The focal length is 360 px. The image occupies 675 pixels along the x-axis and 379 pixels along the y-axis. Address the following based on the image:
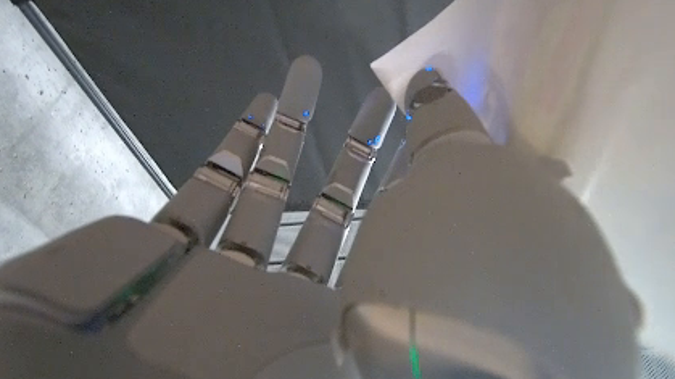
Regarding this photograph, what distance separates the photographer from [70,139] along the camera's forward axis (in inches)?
27.66

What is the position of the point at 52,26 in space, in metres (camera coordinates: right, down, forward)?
(-0.477, -0.251, 0.580)

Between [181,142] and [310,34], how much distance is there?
37.0 centimetres

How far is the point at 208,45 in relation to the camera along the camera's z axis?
1.948 ft

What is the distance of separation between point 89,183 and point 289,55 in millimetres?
512

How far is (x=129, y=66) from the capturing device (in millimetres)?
629

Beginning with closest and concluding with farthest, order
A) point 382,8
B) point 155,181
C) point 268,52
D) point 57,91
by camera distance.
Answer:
point 382,8, point 268,52, point 57,91, point 155,181

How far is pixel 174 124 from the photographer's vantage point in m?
0.720

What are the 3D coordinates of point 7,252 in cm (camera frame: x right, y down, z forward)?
(-54.3, 9.5, 56.8)

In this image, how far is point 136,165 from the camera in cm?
89.6

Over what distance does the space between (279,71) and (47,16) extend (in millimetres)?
384

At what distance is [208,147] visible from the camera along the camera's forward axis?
0.761 metres

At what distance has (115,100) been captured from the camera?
68.2 cm

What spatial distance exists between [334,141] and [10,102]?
567 mm

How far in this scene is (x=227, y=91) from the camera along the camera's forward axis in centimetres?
65.7

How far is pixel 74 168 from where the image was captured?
27.97 inches

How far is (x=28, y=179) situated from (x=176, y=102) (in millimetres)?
280

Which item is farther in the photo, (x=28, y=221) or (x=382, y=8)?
(x=28, y=221)

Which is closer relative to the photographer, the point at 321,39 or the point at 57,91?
the point at 321,39

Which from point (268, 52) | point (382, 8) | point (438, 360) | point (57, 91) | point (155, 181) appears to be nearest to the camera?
point (438, 360)

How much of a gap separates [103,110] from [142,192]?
0.275 meters

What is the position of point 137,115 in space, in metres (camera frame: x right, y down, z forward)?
(-0.403, -0.138, 0.706)

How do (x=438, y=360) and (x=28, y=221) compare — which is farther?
(x=28, y=221)
